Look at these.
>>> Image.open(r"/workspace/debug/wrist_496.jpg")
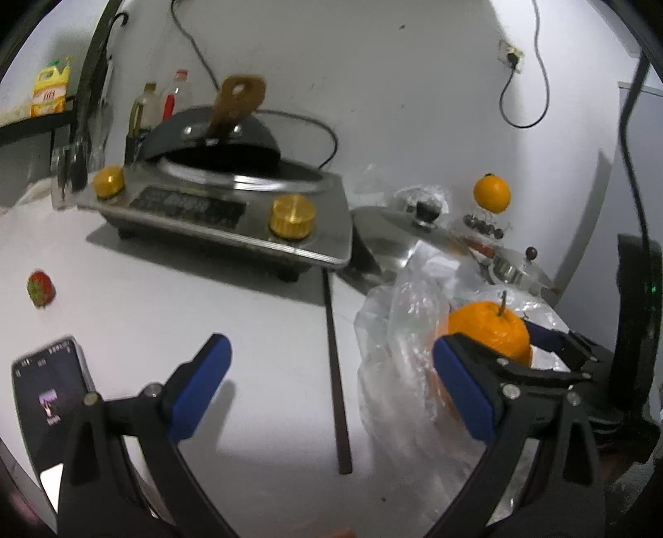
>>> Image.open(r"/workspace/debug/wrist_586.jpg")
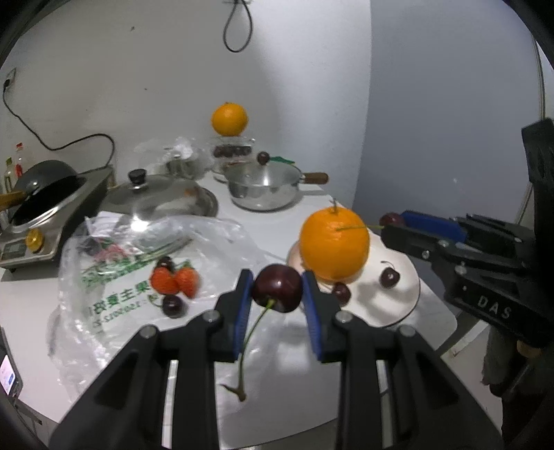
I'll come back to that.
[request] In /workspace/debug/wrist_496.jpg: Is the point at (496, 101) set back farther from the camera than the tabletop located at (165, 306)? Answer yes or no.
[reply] Yes
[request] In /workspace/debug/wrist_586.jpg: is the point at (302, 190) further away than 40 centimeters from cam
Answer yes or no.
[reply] Yes
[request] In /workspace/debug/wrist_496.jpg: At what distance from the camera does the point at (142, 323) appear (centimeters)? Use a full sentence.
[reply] The distance from the camera to the point at (142, 323) comes out to 16.4 centimeters.
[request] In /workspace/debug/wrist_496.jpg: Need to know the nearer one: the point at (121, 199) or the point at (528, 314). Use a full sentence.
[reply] The point at (121, 199) and the point at (528, 314) differ in depth, and the closer of them is the point at (121, 199).
